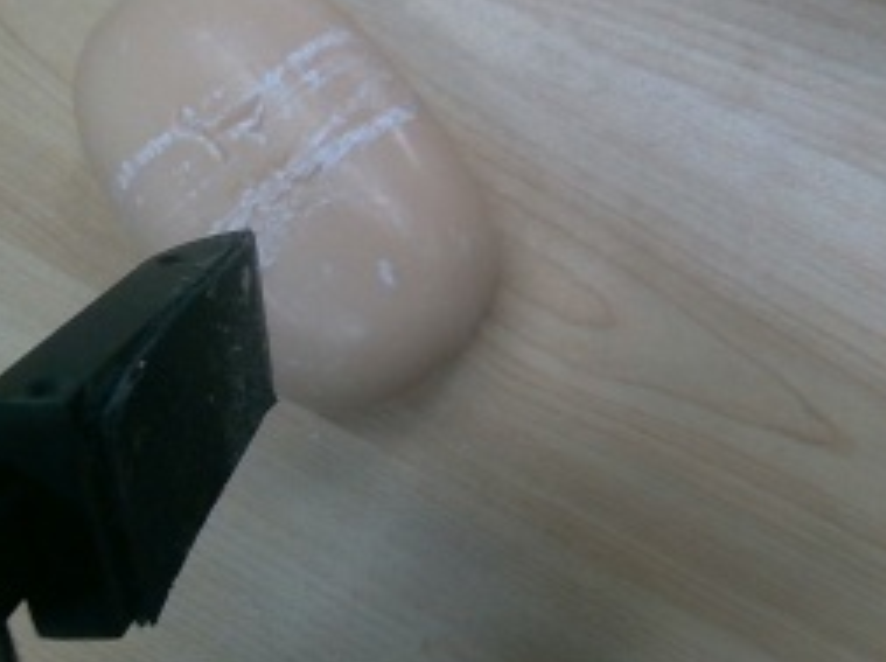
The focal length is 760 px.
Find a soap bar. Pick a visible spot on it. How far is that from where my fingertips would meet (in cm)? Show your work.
Where the fingertips would meet: at (605, 289), depth ~ 11.2 cm
Soap bar: at (253, 124), depth ~ 12.9 cm
Ahead = object depth - fingertip depth = 12.9 - 11.2 = 1.7 cm
Right of the fingertips ~ -5.8 cm
Down from the fingertips ~ -2.7 cm
Distance = sqrt(ahead**2 + right**2 + down**2) = sqrt(1.7**2 + (-5.8)**2 + (-2.7)**2) = 6.6 cm
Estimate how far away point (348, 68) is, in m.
0.13
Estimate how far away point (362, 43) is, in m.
0.14
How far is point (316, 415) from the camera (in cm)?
15.3
